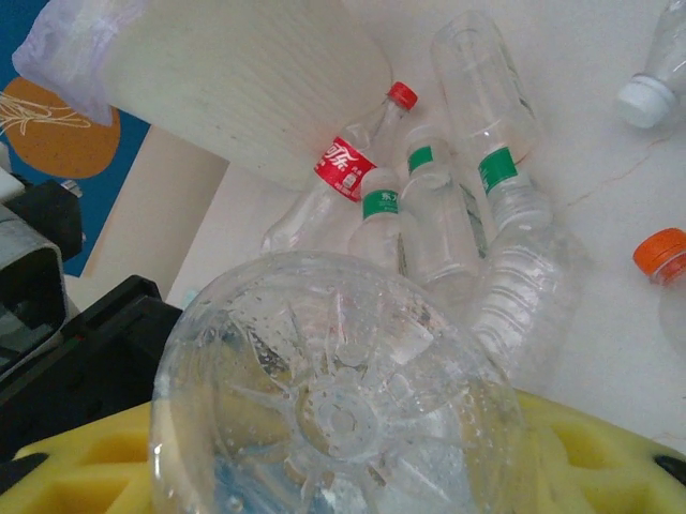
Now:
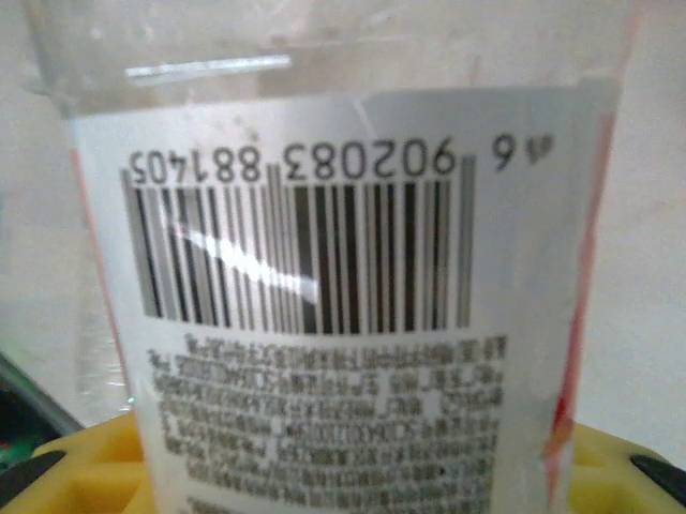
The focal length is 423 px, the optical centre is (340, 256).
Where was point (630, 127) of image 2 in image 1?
[649, 374]
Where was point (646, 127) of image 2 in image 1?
[661, 377]
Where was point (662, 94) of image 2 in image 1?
[673, 357]
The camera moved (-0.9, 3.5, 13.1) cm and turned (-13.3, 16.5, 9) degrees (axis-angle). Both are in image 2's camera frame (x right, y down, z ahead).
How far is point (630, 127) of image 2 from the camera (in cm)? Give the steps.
Same point in image 1: (649, 374)
Lens distortion: small
Corrected for the turn = (649, 374) rotated by (13.3, -16.5, -9) degrees = (491, 231)
Parallax in x = 491 - 630 = -139 px
Pixels from centre = 491 - 340 = 151 px
Depth = (focal length × move right - pixels from centre × move ahead) / parallax = (423 × (-0.9) - 151 × 13.1) / (-139) = (-380.7 - 1978.1) / (-139) = -2358.8 / (-139) = 17.0 cm
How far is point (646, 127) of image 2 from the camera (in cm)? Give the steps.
Same point in image 1: (661, 377)
Lens distortion: small
Corrected for the turn = (661, 377) rotated by (13.3, -16.5, -9) degrees = (500, 231)
Parallax in x = 500 - 646 = -146 px
Pixels from centre = 500 - 340 = 160 px
Depth = (focal length × move right - pixels from centre × move ahead) / parallax = (423 × (-0.9) - 160 × 13.1) / (-146) = (-380.7 - 2096) / (-146) = -2476.7 / (-146) = 17.0 cm
